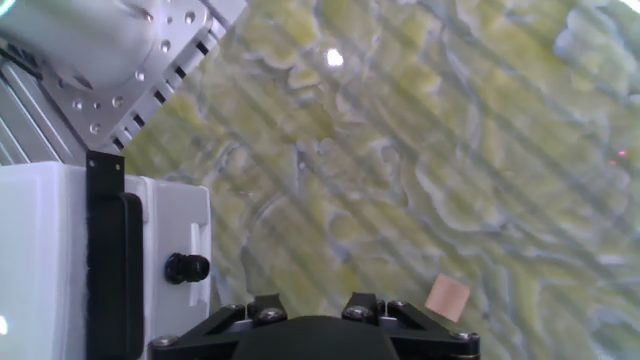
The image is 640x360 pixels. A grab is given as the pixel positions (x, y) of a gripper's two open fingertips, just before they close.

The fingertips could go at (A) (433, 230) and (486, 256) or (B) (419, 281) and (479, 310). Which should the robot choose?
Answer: B

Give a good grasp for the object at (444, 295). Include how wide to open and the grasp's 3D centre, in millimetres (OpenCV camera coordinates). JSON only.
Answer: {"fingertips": [[422, 282], [476, 308]], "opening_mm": 51, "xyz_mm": [116, 109, 416]}

